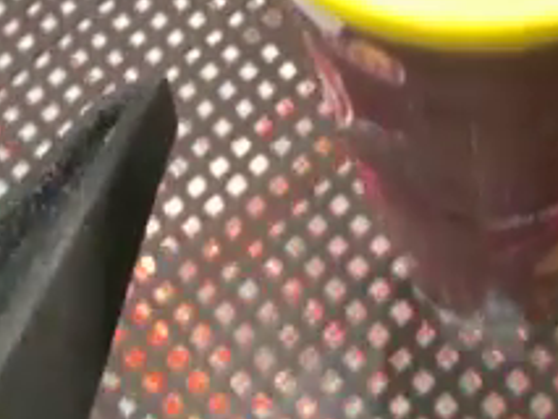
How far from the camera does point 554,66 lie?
94 millimetres

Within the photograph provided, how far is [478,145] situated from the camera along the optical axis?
118 mm

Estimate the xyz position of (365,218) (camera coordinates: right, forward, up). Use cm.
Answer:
(3.0, 29.3, -0.3)

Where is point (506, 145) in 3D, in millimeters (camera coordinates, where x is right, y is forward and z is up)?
(32, 118, 9)

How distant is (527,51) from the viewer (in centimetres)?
8.8

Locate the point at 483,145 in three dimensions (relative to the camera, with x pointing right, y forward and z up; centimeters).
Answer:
(2.9, 11.8, 0.9)

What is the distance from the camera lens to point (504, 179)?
0.131 meters

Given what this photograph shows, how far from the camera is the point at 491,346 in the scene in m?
0.271

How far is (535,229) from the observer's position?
159mm

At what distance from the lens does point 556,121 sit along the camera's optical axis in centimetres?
11.1

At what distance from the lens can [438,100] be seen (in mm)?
105

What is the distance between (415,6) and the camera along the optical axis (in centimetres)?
8.6
